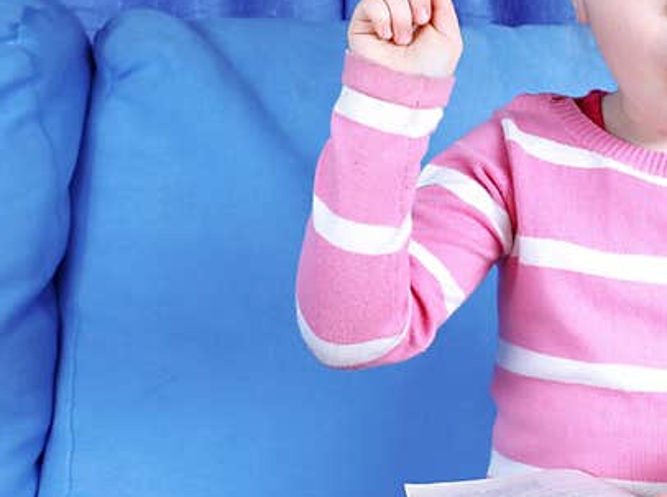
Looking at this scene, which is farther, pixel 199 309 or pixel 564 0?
pixel 564 0

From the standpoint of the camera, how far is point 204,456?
4.54ft

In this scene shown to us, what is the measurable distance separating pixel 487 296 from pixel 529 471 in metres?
0.38

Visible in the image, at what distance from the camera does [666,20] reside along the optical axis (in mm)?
1049

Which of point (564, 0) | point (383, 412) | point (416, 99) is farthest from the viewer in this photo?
point (564, 0)

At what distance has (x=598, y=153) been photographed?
1.14 metres

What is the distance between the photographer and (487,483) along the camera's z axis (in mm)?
1003

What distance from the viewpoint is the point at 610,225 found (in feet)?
3.64

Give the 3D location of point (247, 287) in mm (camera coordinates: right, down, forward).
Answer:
(-70, 32, 1406)

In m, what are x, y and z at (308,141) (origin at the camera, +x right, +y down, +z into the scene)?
(-0.02, -0.09, 1.44)

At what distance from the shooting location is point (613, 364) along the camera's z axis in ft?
3.55

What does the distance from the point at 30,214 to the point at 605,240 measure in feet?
1.81

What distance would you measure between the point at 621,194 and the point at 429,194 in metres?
0.13

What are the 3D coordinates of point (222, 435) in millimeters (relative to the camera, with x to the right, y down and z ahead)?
(-88, 150, 1387)

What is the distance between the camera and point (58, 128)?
1.49 meters

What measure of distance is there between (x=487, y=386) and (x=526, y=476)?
38 cm

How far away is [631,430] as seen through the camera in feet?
3.51

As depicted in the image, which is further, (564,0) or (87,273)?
(564,0)

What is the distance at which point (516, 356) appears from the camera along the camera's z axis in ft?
3.71

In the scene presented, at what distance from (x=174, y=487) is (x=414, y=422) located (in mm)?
197

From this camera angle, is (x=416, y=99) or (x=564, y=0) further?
(x=564, y=0)

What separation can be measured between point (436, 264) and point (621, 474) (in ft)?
0.58

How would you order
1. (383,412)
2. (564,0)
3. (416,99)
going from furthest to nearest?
(564,0) → (383,412) → (416,99)
